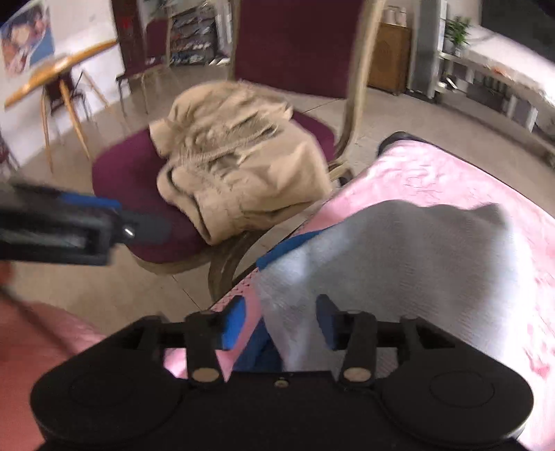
The spot at (290, 377) sits 0.06m from the camera.
In this photo, of the spot at (224, 104) and the spot at (206, 43), the one closer to the camera is the spot at (224, 104).
The straight-line distance between the spot at (469, 109) and the spot at (260, 229) is 2.25m.
Checking the spot at (421, 98) against the spot at (260, 229), the one with less depth is the spot at (260, 229).
The spot at (416, 57) has a depth from the camera of 1.49m.
The distance separating the spot at (224, 104) and the spot at (416, 57) is roughly 2.04m.
The spot at (469, 109) appears at a camera distance of 1.51m.
Between the spot at (206, 43) and the spot at (290, 377), the distance is 4.37m.
